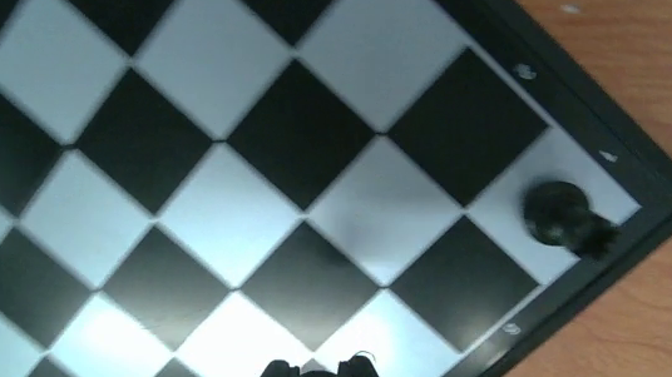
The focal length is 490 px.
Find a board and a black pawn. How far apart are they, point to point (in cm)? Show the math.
Board: pixel (221, 144), depth: about 13.8 cm
Black pawn: pixel (561, 219), depth: about 12.5 cm
Offset across the image: about 9.2 cm
Depth offset = 13.8 - 12.5 = 1.3 cm
Straight-line distance = sqrt(offset across the image^2 + depth offset^2) = sqrt(9.2^2 + 1.3^2) = 9.3 cm
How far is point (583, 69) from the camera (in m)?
0.12
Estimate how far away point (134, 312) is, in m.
0.15
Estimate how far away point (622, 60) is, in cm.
13.8
